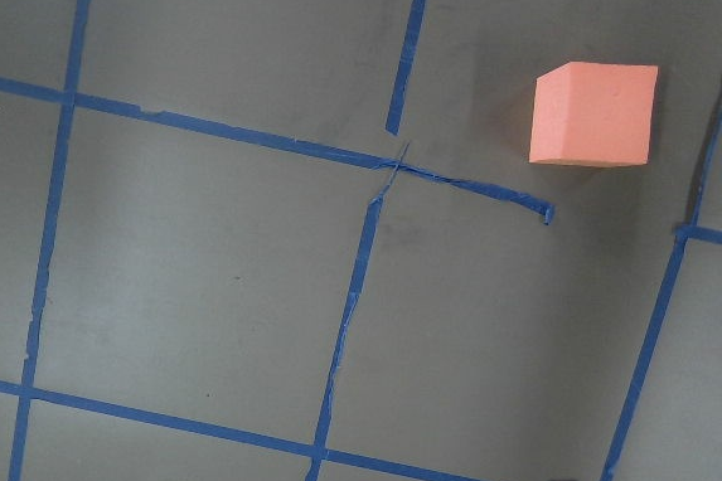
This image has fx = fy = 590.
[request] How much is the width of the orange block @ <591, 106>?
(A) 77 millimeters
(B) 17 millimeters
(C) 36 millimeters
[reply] A
